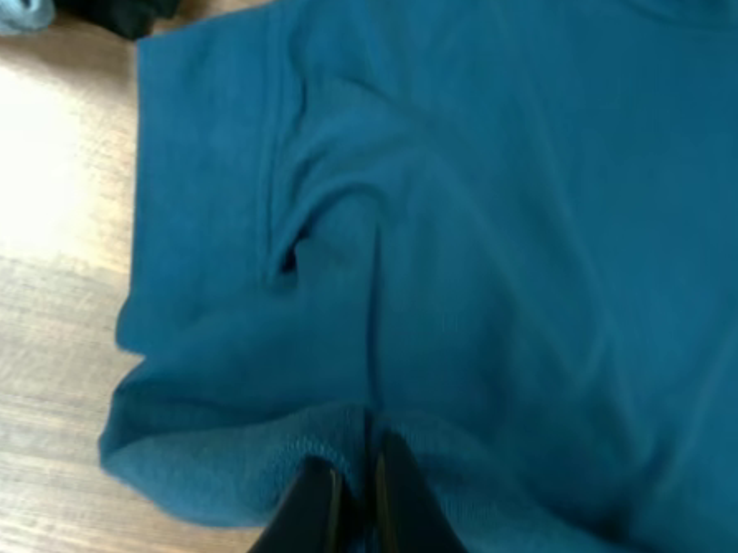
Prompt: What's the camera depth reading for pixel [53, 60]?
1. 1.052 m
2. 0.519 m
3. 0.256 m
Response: 3

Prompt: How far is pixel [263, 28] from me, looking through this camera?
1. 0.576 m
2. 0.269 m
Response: 2

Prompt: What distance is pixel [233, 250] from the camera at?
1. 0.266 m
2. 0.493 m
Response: 1

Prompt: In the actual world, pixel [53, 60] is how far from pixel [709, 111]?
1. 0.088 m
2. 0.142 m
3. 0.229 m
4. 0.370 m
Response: 4

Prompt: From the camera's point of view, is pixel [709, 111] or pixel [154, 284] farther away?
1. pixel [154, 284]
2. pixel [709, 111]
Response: 2

